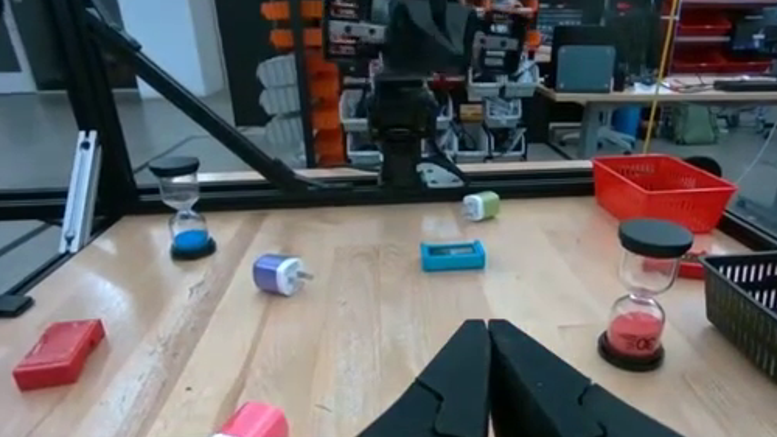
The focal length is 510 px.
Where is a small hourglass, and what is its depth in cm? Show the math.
Position in the image: (176, 170)
Endpoints: (172, 157), (193, 259)
Size in pixels = sqrt((193 - 172)^2 + (259 - 157)^2) = 104 px
True size ≈ 10.4 cm
Depth = focal length * true size / size in pixels = 510 * 10.4 / 104 = 51.0 cm
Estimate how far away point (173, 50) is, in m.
4.06
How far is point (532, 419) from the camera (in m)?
0.07
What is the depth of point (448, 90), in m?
2.16
